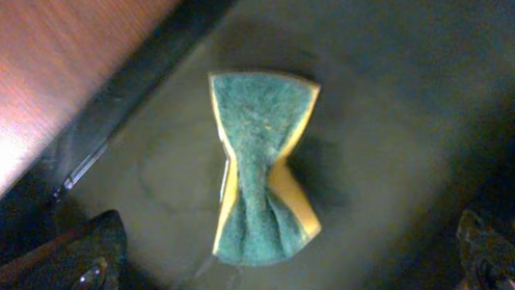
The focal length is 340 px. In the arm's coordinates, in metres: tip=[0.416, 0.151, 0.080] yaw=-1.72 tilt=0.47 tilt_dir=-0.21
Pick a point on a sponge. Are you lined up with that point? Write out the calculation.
Sponge: at (262, 169)
Spot straight below the gripper: (287, 179)
Offset right in the picture ≈ -0.012 m
Offset up in the picture ≈ 0.005 m
Picture right, in the arm's axes = (cos(yaw), sin(yaw)) = (cos(-1.72), sin(-1.72)) = (-0.149, -0.989)
Picture up, in the arm's axes = (-sin(yaw), cos(yaw)) = (0.989, -0.149)
Move = offset right × picture right + offset up × picture up = -0.012 × (-0.149, -0.989) + 0.005 × (0.989, -0.149) = (0.007, 0.011) m
Target = tip + move = (0.416, 0.151) + (0.007, 0.011) = (0.423, 0.162) m
Distance to move = √(0.007² + 0.011²) = 0.013 m
Lined up (within 0.02 m)? 0.013 < 0.02, so yes
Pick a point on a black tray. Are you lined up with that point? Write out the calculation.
Black tray: at (428, 44)
Spot straight below the gripper: (287, 179)
Offset right in the picture ≈ 0.081 m
Offset up in the picture ≈ 0.074 m
Picture right, in the arm's axes = (cos(yaw), sin(yaw)) = (cos(-1.72), sin(-1.72)) = (-0.149, -0.989)
Picture up, in the arm's axes = (-sin(yaw), cos(yaw)) = (0.989, -0.149)
Move = offset right × picture right + offset up × picture up = 0.081 × (-0.149, -0.989) + 0.074 × (0.989, -0.149) = (0.061, -0.091) m
Target = tip + move = (0.416, 0.151) + (0.061, -0.091) = (0.477, 0.060) m
Distance to move = √(0.061² + (-0.091)²) = 0.110 m
Lined up (within 0.02 m)? 0.110 ≥ 0.02, so no
